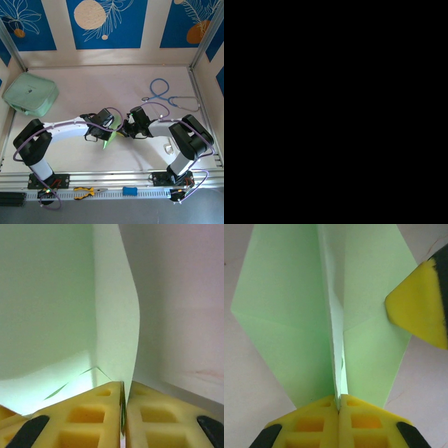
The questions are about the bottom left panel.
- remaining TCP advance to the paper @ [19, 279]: 29 mm
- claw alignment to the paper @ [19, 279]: 48 mm to the left; 40 mm up
